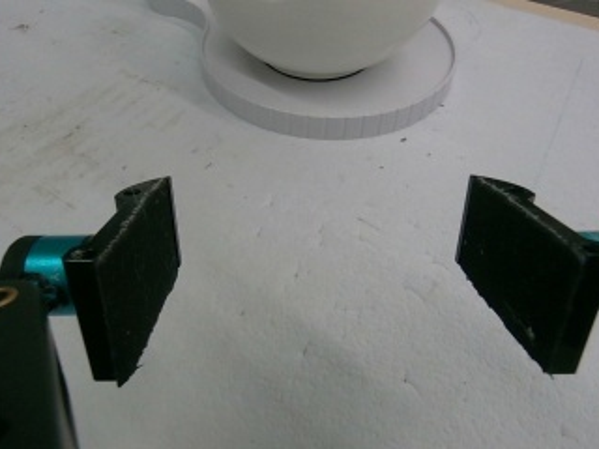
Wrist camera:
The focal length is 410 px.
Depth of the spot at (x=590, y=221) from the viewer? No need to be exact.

Around 20 cm.

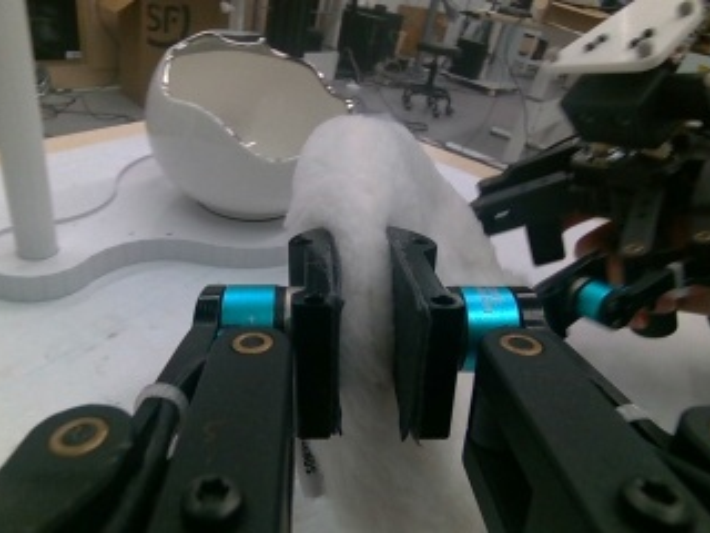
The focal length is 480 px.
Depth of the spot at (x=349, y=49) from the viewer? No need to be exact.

Around 345 cm.

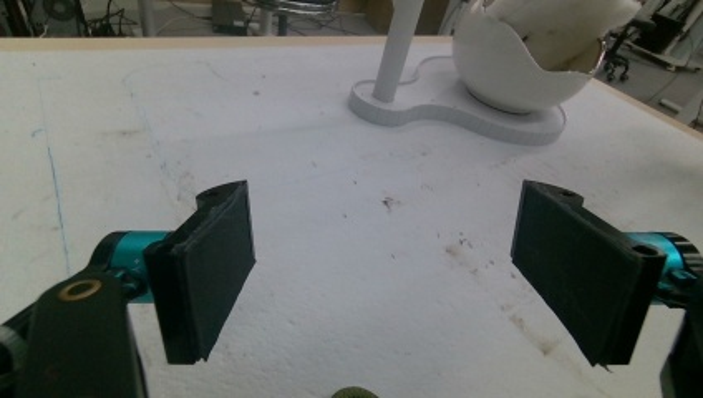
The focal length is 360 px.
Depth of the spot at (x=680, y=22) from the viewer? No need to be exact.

Around 324 cm.

